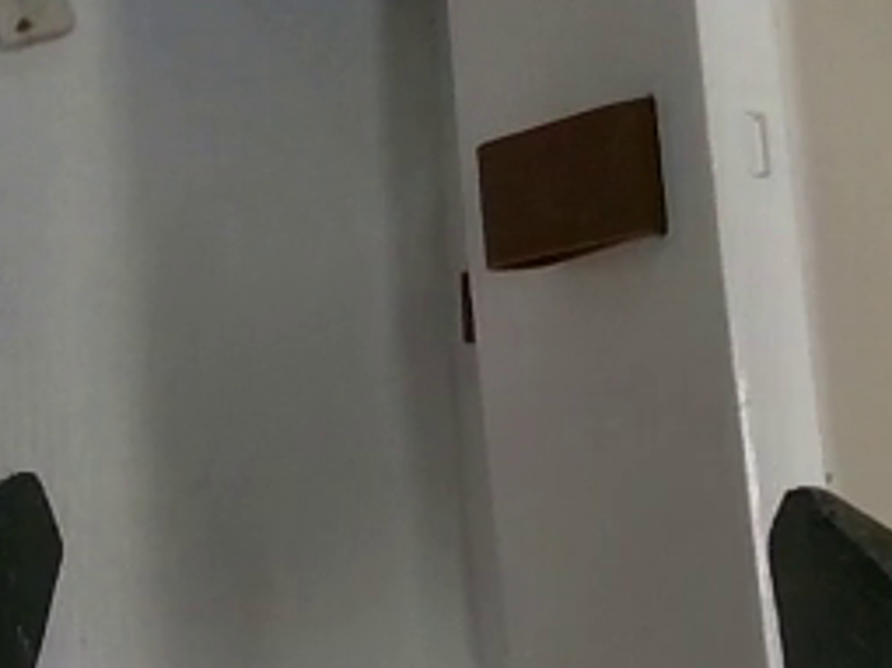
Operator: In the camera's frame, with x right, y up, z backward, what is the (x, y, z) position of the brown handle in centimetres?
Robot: [1.7, 2.7, -20.3]
